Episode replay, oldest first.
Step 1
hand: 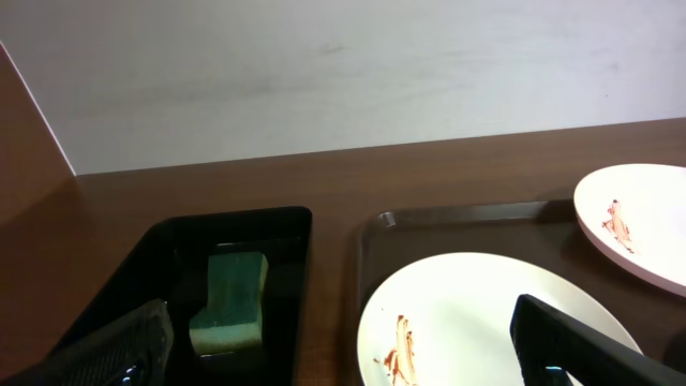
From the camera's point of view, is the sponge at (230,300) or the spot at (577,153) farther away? spot at (577,153)
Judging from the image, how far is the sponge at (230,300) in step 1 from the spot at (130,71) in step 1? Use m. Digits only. 0.473
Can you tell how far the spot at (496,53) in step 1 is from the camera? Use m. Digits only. 0.545
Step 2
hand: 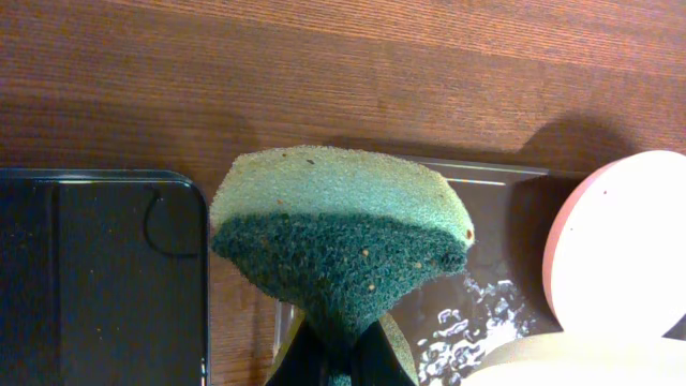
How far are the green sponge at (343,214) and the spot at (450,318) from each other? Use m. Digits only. 0.268
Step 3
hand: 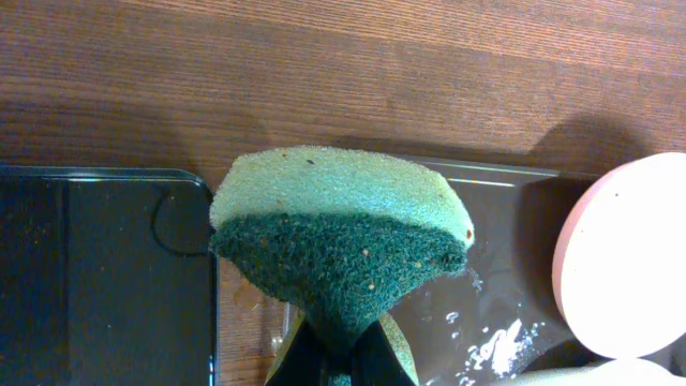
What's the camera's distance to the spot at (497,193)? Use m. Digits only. 0.298
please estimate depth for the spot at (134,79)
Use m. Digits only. 0.229
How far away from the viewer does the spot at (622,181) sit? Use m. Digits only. 0.294
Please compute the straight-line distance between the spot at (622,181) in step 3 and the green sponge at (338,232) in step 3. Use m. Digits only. 0.329
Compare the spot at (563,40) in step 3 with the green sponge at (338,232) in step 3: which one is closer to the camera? green sponge at (338,232) in step 3
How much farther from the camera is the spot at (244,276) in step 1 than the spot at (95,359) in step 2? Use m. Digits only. 0.089
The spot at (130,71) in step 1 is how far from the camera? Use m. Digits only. 0.568
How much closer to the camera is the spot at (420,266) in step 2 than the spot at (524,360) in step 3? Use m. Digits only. 0.242
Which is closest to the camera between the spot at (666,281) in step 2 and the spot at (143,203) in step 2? spot at (143,203) in step 2
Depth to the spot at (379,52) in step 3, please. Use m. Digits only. 0.266
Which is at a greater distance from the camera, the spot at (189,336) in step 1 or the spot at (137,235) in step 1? spot at (137,235) in step 1
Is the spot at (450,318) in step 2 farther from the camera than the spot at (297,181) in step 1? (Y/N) N
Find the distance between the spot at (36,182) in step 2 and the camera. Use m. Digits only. 0.218
